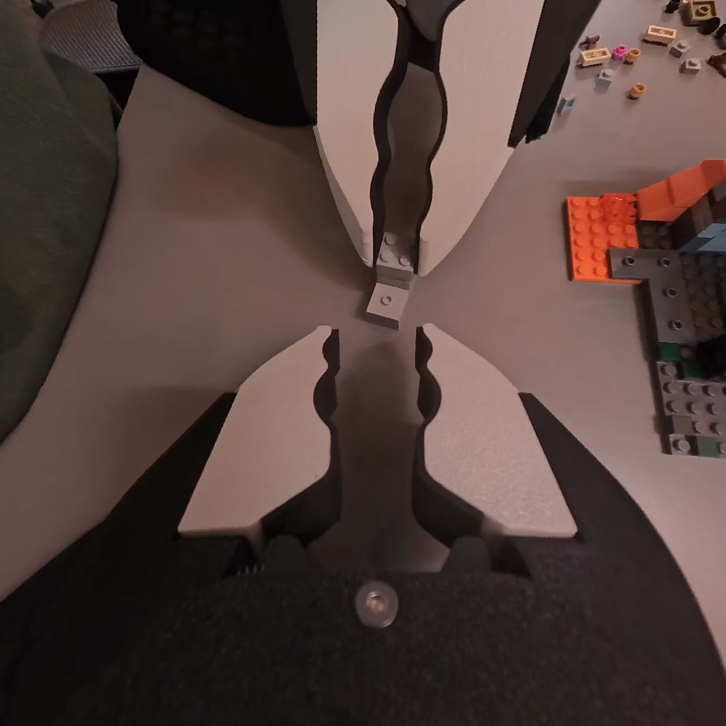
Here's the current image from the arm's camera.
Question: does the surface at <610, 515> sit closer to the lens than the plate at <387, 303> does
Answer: Yes.

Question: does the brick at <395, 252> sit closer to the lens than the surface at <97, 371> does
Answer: Yes.

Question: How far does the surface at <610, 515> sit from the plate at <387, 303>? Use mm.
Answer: 118 mm.

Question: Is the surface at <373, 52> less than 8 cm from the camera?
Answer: No.

